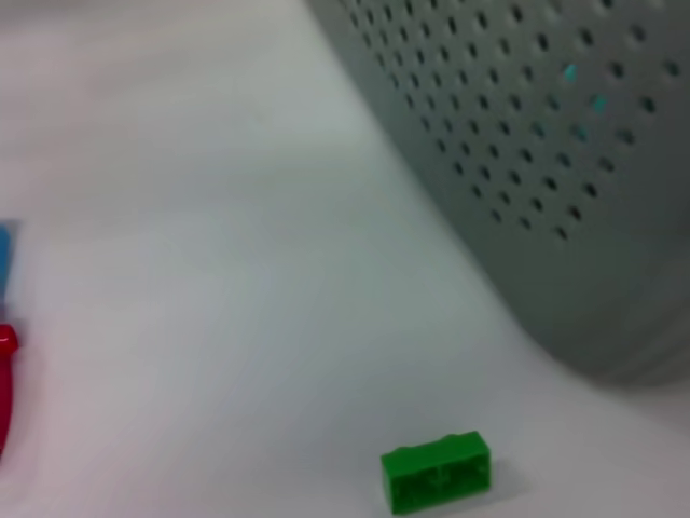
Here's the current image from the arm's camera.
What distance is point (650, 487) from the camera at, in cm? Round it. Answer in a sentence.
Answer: Relative to the camera, point (650, 487) sits at a depth of 20 cm.
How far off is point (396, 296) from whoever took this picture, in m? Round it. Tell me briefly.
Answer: Point (396, 296) lies at roughly 0.23 m from the camera.
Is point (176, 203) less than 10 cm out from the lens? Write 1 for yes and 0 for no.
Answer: 0
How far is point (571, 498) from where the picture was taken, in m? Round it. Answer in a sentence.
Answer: Relative to the camera, point (571, 498) sits at a depth of 0.20 m.
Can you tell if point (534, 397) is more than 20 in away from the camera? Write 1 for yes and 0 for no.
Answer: 0
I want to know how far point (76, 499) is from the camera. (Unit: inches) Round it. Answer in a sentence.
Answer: The estimated depth of point (76, 499) from the camera is 8 in.
